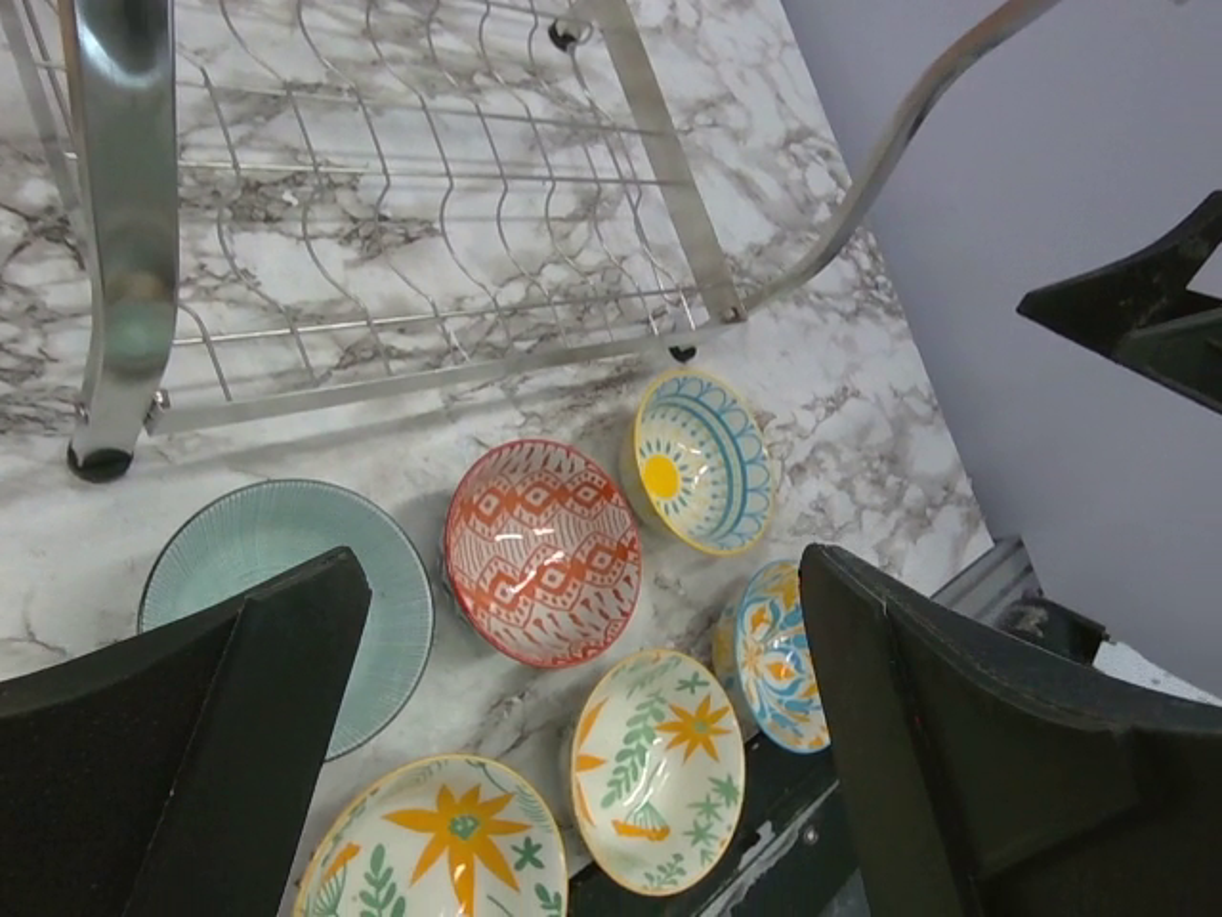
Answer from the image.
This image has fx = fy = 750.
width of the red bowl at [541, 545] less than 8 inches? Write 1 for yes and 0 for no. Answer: 1
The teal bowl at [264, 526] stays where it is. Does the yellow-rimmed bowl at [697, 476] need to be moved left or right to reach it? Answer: left
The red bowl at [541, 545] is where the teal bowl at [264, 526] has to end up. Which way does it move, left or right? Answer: right
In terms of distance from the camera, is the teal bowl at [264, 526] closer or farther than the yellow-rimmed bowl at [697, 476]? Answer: closer
